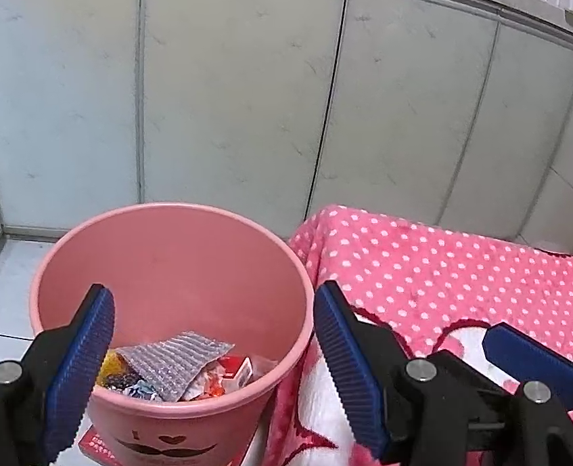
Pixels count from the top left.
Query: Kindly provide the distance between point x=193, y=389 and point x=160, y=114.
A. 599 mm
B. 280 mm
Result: A.
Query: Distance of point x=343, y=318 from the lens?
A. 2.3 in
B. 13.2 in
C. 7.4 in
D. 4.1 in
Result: D.
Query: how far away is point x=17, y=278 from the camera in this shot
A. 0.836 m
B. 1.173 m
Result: A.
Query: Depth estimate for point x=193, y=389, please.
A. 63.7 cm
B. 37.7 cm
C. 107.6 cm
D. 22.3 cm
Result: B.
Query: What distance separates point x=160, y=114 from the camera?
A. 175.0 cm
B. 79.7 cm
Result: B.
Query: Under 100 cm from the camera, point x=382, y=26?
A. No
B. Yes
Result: B.
